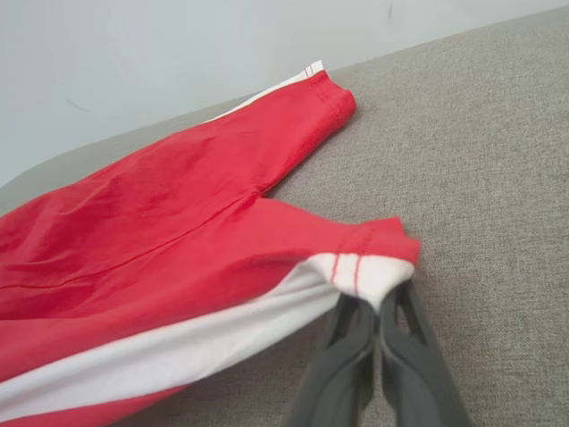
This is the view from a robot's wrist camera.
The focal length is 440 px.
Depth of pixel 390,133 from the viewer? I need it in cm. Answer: It's about 27.9 centimetres away.
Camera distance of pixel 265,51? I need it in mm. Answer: 652 millimetres, roughly.
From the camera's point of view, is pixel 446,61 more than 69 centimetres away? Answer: No.
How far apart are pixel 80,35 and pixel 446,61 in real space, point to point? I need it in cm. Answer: Around 61.2 centimetres, point to point.
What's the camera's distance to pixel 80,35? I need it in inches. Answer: Estimated at 29.5 inches.
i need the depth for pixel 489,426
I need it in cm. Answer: About 13.8 centimetres from the camera.
